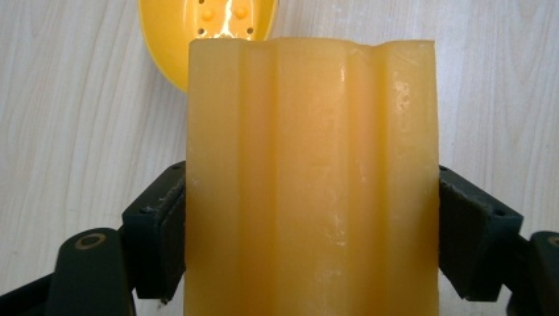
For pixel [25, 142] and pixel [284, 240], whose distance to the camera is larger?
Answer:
Pixel [25, 142]
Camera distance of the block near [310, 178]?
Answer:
7.4 centimeters
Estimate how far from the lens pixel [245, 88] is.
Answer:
7.6 centimeters
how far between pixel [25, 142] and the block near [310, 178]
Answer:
24.4 centimeters
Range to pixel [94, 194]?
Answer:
20.5 centimeters
